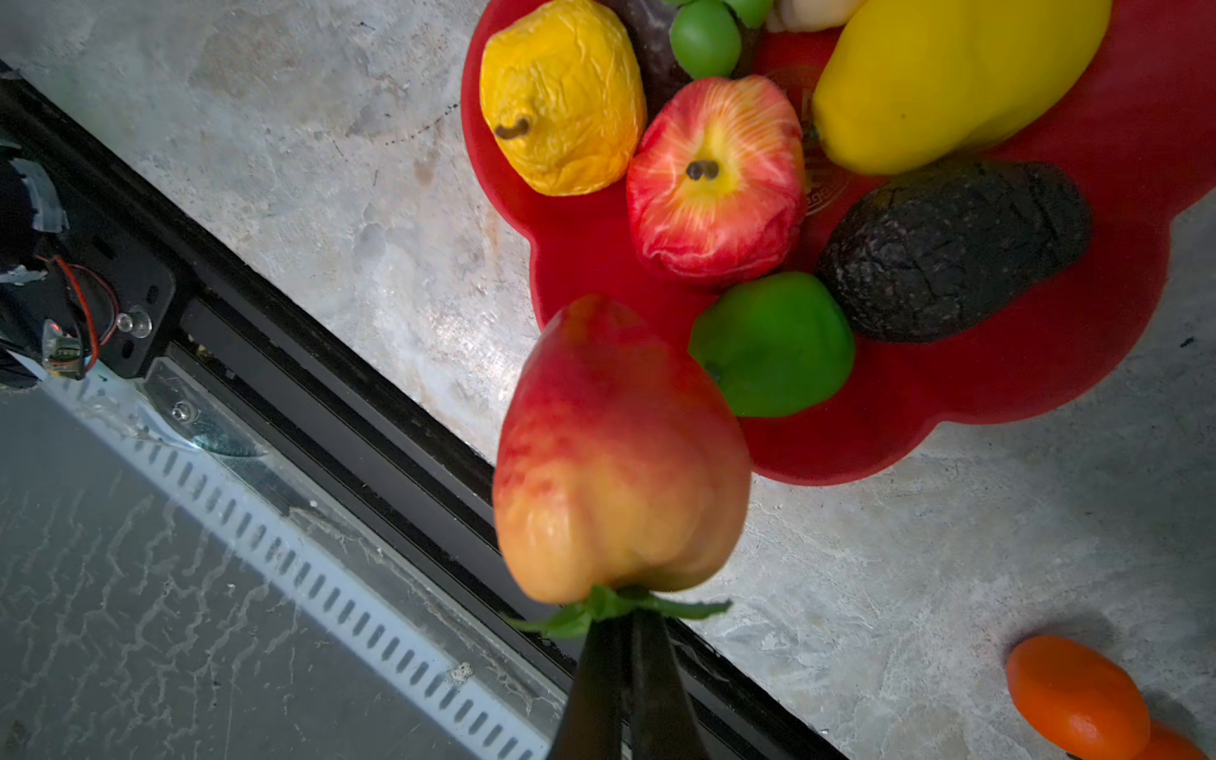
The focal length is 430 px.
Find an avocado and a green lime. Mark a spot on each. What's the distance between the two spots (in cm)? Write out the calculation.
Avocado: at (953, 249), depth ~ 13.4 cm
Green lime: at (774, 346), depth ~ 13.7 cm
Offset in the image plane ~ 6.2 cm
Depth offset = 13.7 - 13.4 = 0.3 cm
Distance = sqrt(offset in the image plane**2 + depth offset**2) = sqrt(6.2**2 + 0.3**2) = 6.2 cm
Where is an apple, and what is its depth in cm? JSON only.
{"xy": [717, 177], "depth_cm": 13.3}
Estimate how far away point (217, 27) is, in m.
0.216
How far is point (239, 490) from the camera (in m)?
0.248
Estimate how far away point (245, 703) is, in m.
0.271
